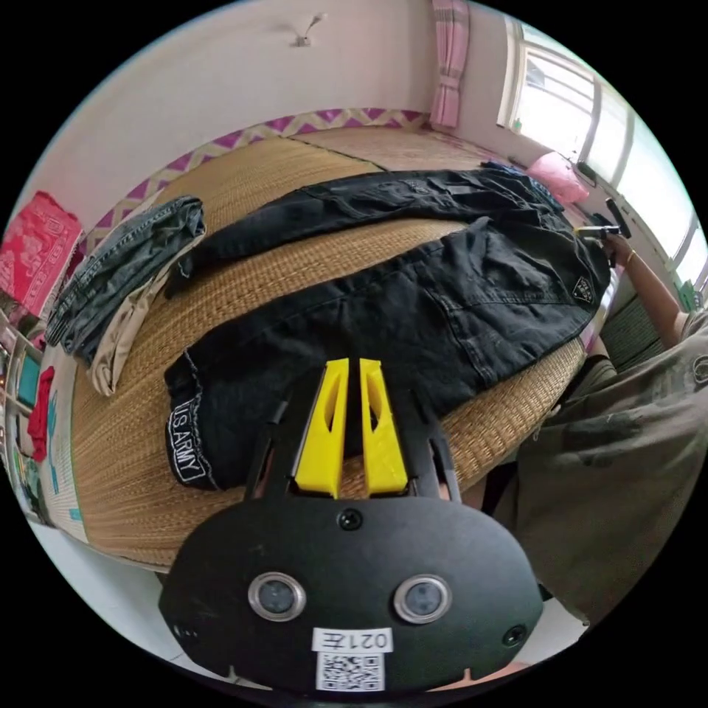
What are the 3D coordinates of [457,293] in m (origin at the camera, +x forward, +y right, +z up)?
(0.237, 0.128, 0.084)

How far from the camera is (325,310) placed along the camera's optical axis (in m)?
0.235

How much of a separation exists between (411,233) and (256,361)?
0.989 feet

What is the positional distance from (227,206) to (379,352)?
1.860 feet

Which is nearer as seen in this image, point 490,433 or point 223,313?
point 490,433

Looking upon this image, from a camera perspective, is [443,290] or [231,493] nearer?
[231,493]

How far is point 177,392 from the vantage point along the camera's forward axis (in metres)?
0.186

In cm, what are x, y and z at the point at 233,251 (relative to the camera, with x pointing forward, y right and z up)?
(26.6, -19.2, 16.8)

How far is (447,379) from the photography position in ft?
0.630

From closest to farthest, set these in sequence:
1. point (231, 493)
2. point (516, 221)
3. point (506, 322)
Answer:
point (231, 493) < point (506, 322) < point (516, 221)

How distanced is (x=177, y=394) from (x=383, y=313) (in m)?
0.259

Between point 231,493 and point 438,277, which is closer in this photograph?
point 231,493

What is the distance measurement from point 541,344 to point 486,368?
0.328ft

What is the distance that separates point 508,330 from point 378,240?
0.226 meters

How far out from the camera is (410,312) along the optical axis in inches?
9.03

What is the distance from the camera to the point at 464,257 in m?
0.268

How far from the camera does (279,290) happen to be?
25.1cm

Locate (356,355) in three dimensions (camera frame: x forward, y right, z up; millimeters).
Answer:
(211, 0, 5)

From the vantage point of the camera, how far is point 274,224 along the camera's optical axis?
29.3 centimetres

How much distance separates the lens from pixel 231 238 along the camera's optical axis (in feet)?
0.864

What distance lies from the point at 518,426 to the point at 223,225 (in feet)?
2.014

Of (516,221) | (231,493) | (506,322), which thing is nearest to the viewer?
(231,493)

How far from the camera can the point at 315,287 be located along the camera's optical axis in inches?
9.82
